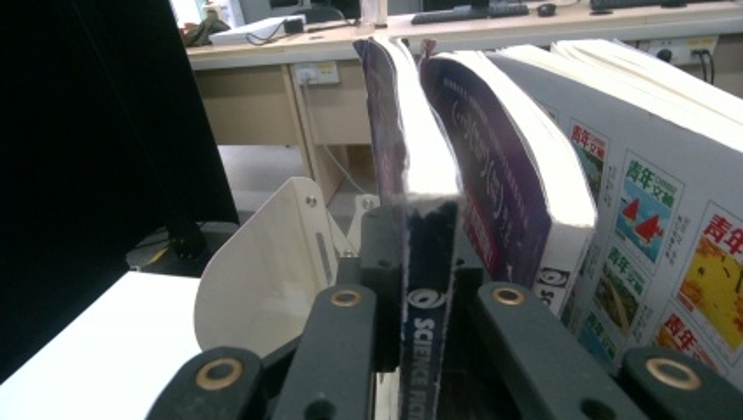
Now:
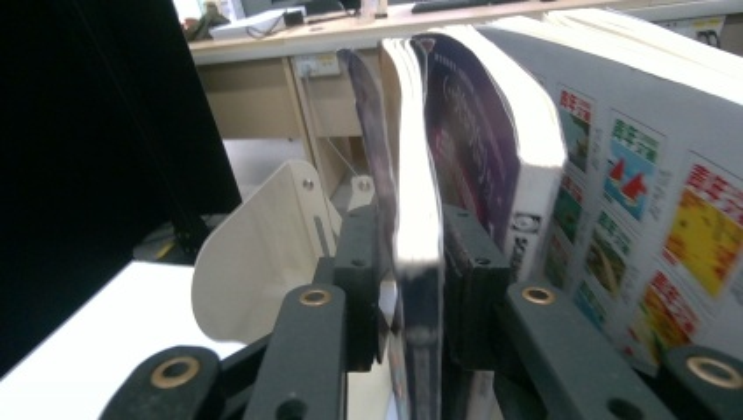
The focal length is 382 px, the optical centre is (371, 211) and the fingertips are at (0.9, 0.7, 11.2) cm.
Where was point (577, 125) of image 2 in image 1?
[589, 160]
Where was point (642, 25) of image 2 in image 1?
[654, 63]
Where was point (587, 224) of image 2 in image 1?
[597, 258]
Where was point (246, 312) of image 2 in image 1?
[247, 326]
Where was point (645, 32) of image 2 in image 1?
[659, 72]
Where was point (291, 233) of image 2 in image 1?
[293, 249]
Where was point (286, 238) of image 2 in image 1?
[288, 254]
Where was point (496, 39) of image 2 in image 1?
[507, 68]
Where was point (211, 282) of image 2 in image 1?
[215, 294]
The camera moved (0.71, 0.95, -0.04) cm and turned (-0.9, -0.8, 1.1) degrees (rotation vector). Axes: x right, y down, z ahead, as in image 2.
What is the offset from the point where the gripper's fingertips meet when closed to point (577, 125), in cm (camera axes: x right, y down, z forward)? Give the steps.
Match in image 1: (589, 160)
Lens distortion: small
Corrected for the turn = (589, 160) rotated by (0.9, 0.8, -1.1) degrees = (596, 149)
Disparity in y = 149 - 125 = 24 px
Pixels from centre = 149 - 211 = -62 px
Depth = (focal length * move down - pixels from centre * move ahead) / disparity = (382 * 0.95 - (-62) * (-0.04)) / 24 = (362.9 - 2.48) / 24 = 360.42 / 24 = 15.0 cm
Right of the camera = (x - centre x) * depth / focal length = (577 - 371) * 15.0 / 382 = 8.1 cm
Down from the camera = (y - centre y) * depth / focal length = (125 - 211) * 15.0 / 382 = -3.4 cm
From the fingertips = (right, down, depth) - fingertips = (8.1, -3.4, 15.0) - (0.9, 0.7, 11.2) = (7.2, -4.1, 3.8) cm
Would the fingertips close on that exact spot? no
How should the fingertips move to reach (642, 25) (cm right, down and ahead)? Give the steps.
Match in image 1: (654, 63)
Lens distortion: small
Corrected for the turn = (654, 63) rotated by (0.9, 0.8, -1.1) degrees = (661, 49)
Disparity in y = 49 - 25 = 24 px
Pixels from centre = 49 - 211 = -162 px
Depth = (focal length * move down - pixels from centre * move ahead) / disparity = (382 * 0.95 - (-162) * (-0.04)) / 24 = (362.9 - 6.48) / 24 = 356.42 / 24 = 14.9 cm
Right of the camera = (x - centre x) * depth / focal length = (642 - 371) * 14.9 / 382 = 10.6 cm
Down from the camera = (y - centre y) * depth / focal length = (25 - 211) * 14.9 / 382 = -7.3 cm
From the fingertips = (right, down, depth) - fingertips = (10.6, -7.3, 14.9) - (0.9, 0.7, 11.2) = (9.7, -8.0, 3.7) cm
Would the fingertips close on that exact spot? no
